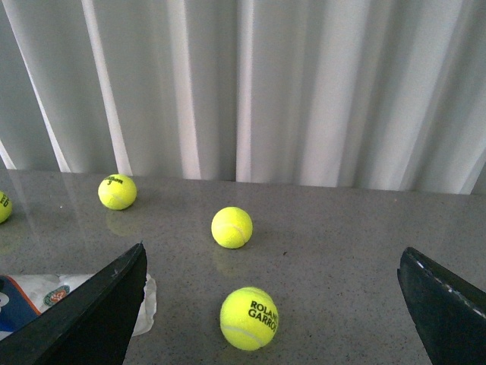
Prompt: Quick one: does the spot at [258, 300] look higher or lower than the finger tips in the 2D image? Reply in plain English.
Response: In the 2D image, the spot at [258, 300] appears lower than the finger tips.

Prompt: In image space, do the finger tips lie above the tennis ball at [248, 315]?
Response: Yes.

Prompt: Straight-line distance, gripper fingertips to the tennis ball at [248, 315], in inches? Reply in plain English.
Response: About 9.9 inches straight-line.

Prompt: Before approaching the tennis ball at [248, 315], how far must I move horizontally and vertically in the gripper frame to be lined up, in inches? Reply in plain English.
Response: Shift 0.1 inches to the left and 8.4 inches down.

